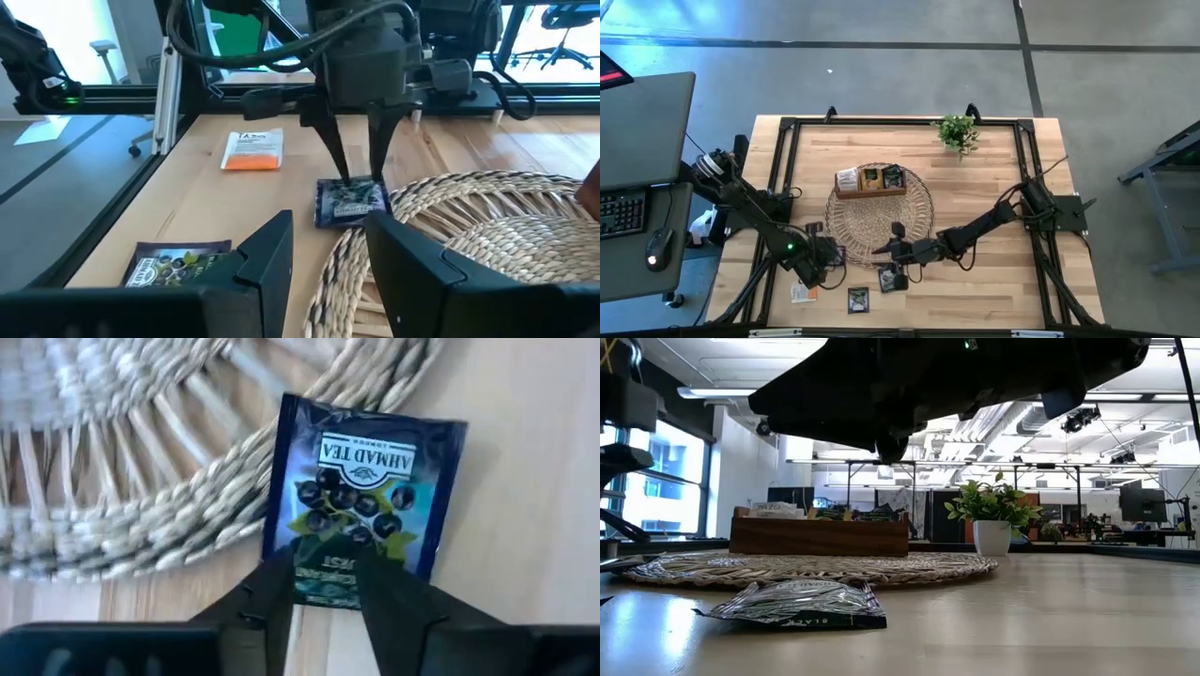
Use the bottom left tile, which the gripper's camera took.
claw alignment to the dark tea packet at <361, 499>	Right by 1.0 cm and up by 2.4 cm.
